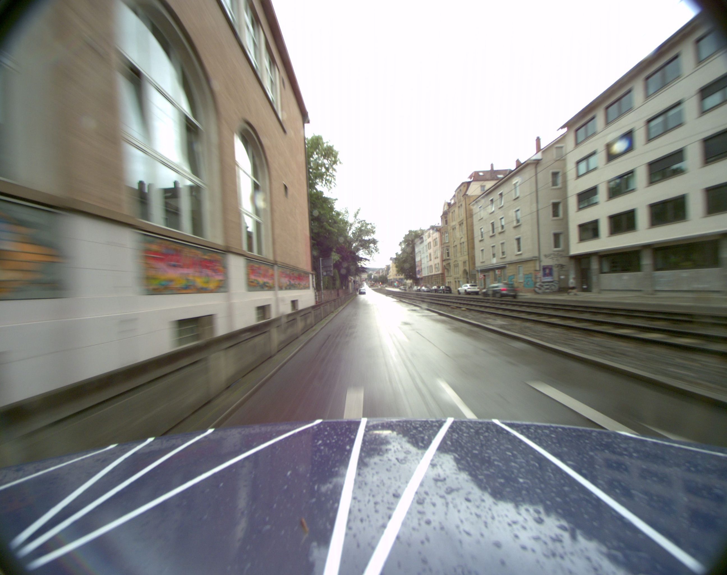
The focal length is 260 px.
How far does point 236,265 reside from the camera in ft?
27.1

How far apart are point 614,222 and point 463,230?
2372 centimetres

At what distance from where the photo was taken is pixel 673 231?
1703 centimetres

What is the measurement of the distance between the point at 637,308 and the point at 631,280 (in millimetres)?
12602

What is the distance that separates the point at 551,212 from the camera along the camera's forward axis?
28.0m

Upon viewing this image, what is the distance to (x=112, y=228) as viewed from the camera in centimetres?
416

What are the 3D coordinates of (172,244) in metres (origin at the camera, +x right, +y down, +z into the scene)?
(-4.24, -1.01, 5.63)

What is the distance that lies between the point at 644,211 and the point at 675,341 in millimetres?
19321

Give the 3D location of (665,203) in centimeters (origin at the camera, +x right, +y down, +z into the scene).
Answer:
(2250, -649, 1909)

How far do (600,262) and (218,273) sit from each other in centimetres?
2922

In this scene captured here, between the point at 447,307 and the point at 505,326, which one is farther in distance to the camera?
the point at 447,307

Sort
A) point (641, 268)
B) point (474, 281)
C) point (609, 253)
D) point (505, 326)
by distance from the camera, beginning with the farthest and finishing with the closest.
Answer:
point (474, 281) → point (609, 253) → point (641, 268) → point (505, 326)

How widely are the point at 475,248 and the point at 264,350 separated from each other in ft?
152

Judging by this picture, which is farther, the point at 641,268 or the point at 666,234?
the point at 641,268

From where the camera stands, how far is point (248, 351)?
447 cm

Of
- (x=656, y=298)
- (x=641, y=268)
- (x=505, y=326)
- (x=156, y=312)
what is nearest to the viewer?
(x=156, y=312)

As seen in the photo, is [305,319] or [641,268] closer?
[305,319]

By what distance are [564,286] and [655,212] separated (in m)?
10.3

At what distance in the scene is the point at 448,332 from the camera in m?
8.56

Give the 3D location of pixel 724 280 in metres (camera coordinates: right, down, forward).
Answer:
(20.67, -0.54, 14.66)

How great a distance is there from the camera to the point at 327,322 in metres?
12.0

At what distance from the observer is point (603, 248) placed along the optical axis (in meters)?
21.5

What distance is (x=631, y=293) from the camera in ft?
64.8
